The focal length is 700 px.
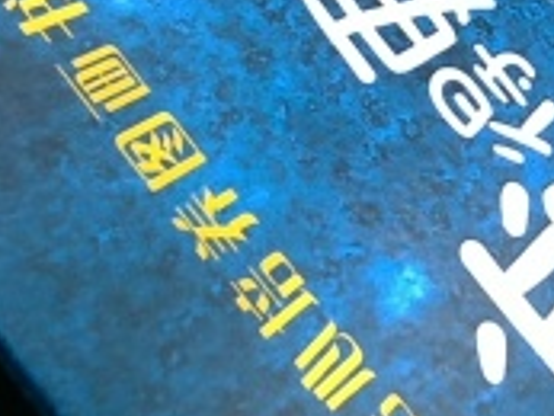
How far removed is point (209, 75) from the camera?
0.245 ft

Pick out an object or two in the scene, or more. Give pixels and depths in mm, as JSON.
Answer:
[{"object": "book", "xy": [331, 206], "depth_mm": 73}]

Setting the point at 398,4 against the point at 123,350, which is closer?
the point at 123,350

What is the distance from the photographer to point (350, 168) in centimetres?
7.5

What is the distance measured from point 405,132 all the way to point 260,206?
0.068 ft

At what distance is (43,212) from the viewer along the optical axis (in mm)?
64

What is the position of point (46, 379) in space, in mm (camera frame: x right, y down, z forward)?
(-18, 14, 59)

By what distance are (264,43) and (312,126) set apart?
0.037ft

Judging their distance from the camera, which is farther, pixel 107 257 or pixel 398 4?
pixel 398 4

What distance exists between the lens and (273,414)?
63mm

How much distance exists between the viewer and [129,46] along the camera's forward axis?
0.240 ft

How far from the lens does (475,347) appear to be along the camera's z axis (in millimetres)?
71

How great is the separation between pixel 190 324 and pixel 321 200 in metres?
0.019

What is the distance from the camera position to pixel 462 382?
69 millimetres

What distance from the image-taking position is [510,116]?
0.086 m

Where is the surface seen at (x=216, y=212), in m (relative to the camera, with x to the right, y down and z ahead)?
(-0.006, 0.000, 0.069)
